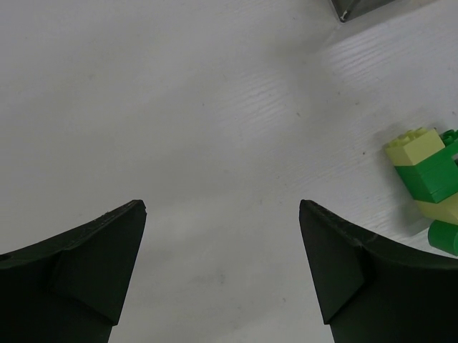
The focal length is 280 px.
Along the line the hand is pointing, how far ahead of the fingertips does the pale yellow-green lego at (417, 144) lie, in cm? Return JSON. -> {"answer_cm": 8.8}
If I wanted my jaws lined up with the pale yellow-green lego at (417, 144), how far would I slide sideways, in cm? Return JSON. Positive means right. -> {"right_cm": 16.6}
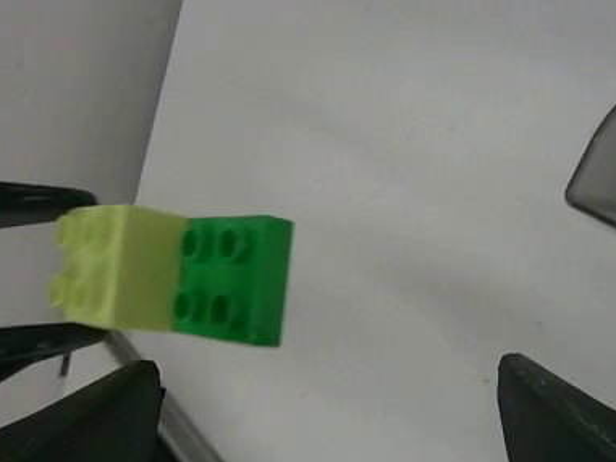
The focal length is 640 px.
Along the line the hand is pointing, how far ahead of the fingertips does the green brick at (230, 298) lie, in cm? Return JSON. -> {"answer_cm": 1.5}
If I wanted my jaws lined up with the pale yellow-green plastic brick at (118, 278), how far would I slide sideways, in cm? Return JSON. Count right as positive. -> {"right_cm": -5.3}
